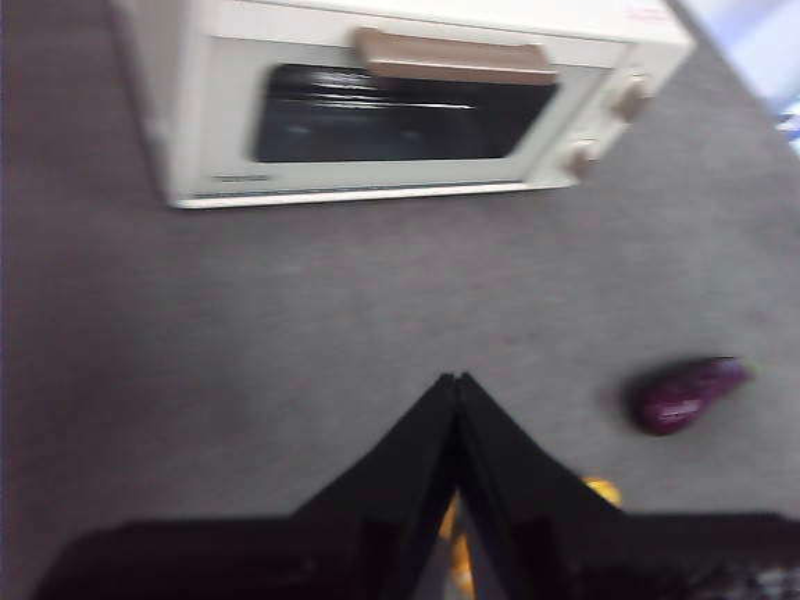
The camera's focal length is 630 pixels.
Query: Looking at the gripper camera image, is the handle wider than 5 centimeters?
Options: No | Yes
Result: No
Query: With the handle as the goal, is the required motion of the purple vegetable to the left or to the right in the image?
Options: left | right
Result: left
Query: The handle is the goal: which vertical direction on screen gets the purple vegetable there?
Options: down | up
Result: up
